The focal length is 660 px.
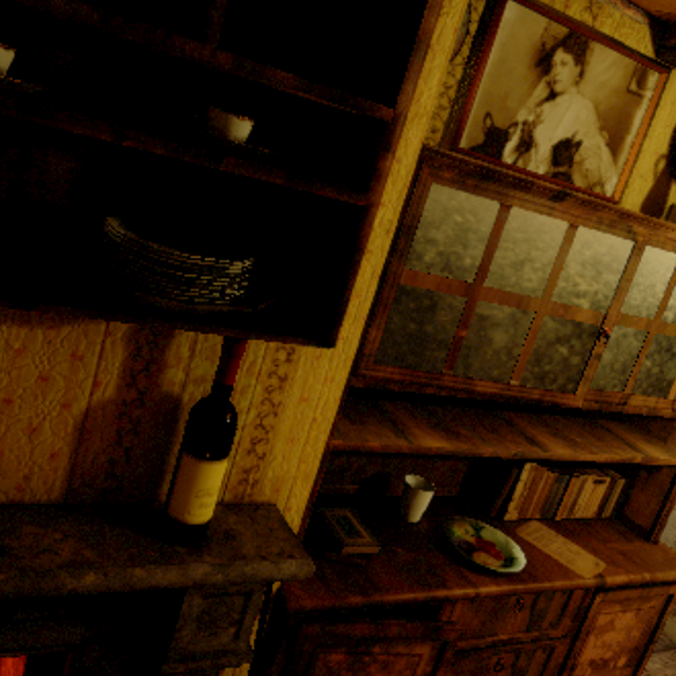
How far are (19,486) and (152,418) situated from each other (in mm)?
304

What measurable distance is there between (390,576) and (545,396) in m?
0.74

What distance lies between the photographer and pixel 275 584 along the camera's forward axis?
1.83 m

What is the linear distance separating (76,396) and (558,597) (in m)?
1.90

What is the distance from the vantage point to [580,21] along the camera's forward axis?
7.57ft

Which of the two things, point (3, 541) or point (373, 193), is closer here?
point (373, 193)

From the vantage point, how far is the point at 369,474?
8.19ft

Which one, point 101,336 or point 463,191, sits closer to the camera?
point 101,336

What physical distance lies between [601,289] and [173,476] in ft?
4.65

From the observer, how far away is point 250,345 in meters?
1.51

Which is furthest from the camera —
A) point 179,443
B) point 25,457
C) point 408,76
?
point 179,443

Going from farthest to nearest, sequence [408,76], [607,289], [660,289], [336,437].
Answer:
1. [660,289]
2. [607,289]
3. [336,437]
4. [408,76]

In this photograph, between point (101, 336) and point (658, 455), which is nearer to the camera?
point (101, 336)

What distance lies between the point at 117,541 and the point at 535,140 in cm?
194

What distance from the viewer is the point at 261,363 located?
1540 mm

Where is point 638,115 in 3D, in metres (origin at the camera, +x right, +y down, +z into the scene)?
(1.16, -0.88, 2.59)

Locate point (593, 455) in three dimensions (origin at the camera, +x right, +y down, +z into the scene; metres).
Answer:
(0.91, 0.41, 2.49)

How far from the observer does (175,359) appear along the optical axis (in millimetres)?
1431

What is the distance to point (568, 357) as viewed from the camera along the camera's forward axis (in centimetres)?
214

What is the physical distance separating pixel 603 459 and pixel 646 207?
1.09 meters

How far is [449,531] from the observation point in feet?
7.90

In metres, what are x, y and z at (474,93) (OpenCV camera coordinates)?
(0.45, -0.83, 2.18)

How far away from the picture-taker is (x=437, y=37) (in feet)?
4.72
